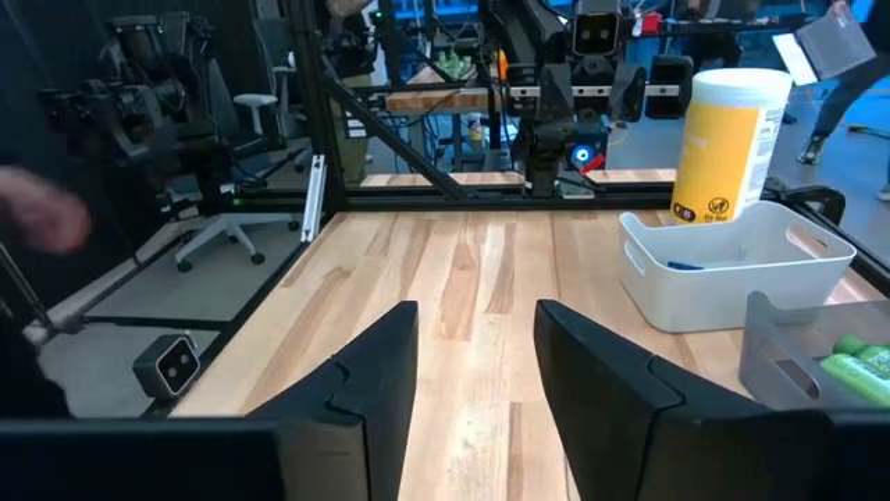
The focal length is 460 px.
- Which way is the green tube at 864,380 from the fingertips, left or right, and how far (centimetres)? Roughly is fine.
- Right by 33 centimetres
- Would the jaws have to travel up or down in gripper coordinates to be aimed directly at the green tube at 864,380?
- Down
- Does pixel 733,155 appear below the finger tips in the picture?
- No
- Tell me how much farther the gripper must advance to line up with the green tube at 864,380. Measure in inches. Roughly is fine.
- 8 inches
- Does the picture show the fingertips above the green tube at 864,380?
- Yes
